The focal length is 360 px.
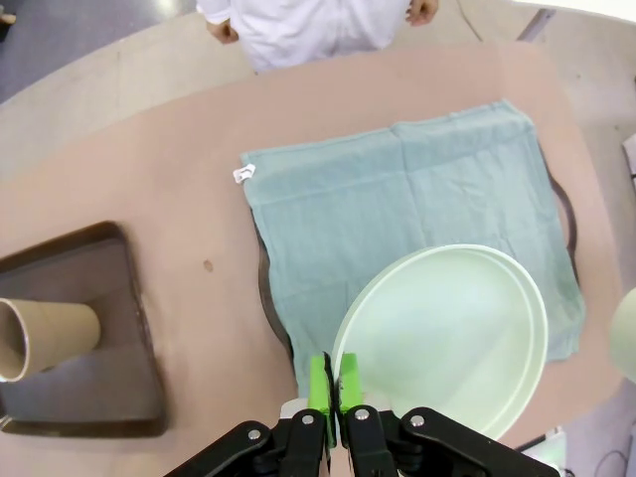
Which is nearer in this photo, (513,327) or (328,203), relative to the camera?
(513,327)

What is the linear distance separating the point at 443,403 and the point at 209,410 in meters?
0.327

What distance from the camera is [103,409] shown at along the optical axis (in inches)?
15.05

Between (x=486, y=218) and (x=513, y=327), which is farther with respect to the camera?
(x=486, y=218)

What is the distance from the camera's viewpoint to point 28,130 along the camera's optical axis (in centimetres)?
117.1

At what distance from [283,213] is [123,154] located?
0.225m

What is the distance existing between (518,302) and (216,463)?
0.522 feet

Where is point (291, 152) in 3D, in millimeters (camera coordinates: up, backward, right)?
(112, -421, -25)

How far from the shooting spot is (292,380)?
41.6 cm

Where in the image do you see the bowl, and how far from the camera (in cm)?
(447, 339), 17.0 cm

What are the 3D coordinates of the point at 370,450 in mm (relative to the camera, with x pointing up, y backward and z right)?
(-55, -85, 15)

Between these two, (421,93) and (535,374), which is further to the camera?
(421,93)

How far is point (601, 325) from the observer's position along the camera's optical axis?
1.457 ft

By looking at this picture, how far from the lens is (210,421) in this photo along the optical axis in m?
0.402

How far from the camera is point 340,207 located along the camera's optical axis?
43.2 cm

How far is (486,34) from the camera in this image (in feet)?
4.146

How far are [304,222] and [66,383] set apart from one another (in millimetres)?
386

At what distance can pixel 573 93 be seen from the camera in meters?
1.244
